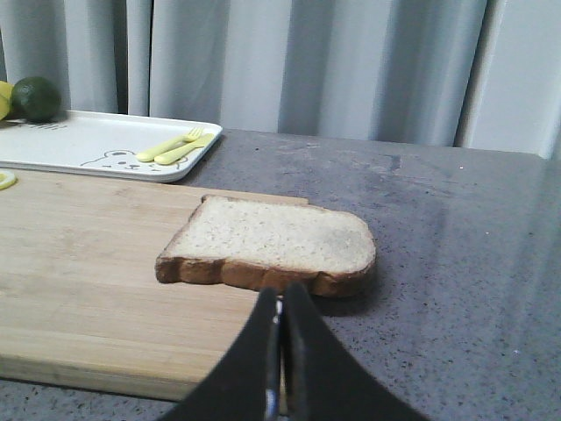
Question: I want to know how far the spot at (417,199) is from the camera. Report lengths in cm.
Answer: 48.5 cm from the camera.

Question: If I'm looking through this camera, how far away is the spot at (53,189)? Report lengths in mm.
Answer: I'd estimate 397 mm.

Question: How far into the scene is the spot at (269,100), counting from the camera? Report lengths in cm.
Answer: About 74.6 cm from the camera.

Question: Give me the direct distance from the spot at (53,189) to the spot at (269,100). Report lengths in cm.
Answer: ~43.0 cm

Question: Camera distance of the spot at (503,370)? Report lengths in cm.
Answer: About 24.1 cm.

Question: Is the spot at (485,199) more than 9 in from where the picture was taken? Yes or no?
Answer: Yes.

